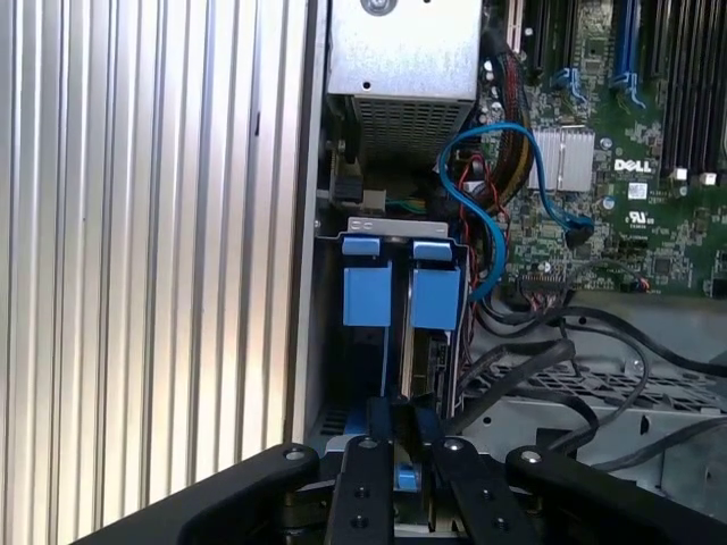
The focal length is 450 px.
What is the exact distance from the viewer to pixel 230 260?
344mm

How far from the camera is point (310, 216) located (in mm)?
182

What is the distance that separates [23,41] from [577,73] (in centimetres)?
41.6

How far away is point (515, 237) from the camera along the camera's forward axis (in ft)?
1.083

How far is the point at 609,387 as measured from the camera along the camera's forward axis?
0.298 metres

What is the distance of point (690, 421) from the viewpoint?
25.0 cm

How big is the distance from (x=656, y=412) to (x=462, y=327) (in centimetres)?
13.6

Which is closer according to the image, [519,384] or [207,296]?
[519,384]

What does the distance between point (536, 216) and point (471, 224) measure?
93 millimetres

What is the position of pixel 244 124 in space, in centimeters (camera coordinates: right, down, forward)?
(-9.0, -11.8, 34.2)

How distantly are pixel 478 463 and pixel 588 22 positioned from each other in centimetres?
34.4

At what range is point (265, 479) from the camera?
9.3 centimetres

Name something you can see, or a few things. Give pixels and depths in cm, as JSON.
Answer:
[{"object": "blue-framed silver-grey disk", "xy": [431, 363], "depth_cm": 20.4}]

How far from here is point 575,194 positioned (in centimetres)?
32.6

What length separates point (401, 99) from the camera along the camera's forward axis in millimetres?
186

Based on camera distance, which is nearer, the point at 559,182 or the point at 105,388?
the point at 559,182

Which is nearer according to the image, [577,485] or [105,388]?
[577,485]

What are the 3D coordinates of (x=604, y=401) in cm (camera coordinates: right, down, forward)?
(14.4, 7.3, 26.5)
